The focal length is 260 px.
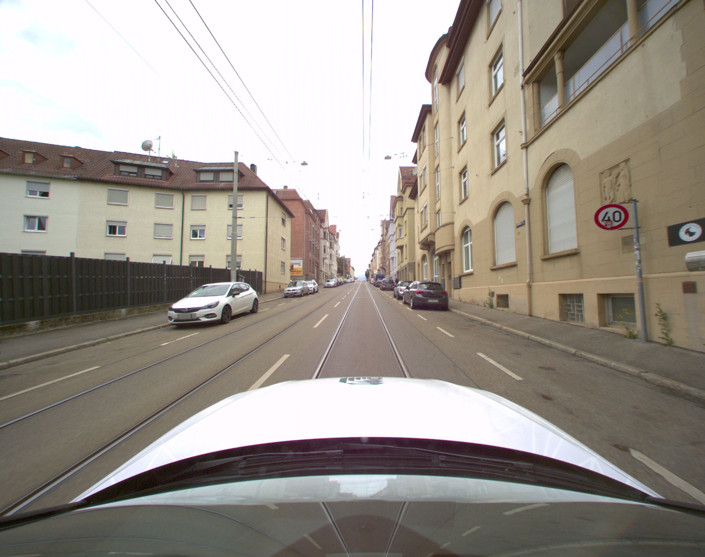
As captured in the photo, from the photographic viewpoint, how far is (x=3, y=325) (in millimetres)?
3611

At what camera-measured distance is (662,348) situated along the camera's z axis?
4982 mm

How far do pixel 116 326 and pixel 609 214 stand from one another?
14122mm

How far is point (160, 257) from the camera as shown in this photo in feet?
78.6

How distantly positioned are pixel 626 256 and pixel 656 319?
4.87 feet

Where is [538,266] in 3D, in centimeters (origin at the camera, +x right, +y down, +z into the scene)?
(620, -35, 906)

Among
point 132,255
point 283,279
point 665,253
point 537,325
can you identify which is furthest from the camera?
point 283,279

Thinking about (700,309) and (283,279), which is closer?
(700,309)

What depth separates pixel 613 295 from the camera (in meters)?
6.45

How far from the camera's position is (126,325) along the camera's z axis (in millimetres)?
8863

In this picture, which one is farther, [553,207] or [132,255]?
[132,255]

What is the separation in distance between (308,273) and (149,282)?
32.5m

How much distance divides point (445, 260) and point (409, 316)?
30.8 ft

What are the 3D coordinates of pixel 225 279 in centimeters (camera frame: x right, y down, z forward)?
(-879, 15, 1763)

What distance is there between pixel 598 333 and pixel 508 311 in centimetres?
443

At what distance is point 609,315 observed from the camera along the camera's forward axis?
258 inches

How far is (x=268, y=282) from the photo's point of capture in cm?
2535

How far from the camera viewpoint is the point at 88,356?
5.70 metres

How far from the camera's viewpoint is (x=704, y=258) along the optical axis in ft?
14.9

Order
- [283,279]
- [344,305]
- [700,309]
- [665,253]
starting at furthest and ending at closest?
[283,279] → [344,305] → [665,253] → [700,309]

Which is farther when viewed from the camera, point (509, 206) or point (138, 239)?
point (138, 239)

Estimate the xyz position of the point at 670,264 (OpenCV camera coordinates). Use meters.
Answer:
(6.12, -0.24, 5.15)

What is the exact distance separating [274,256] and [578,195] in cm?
2442
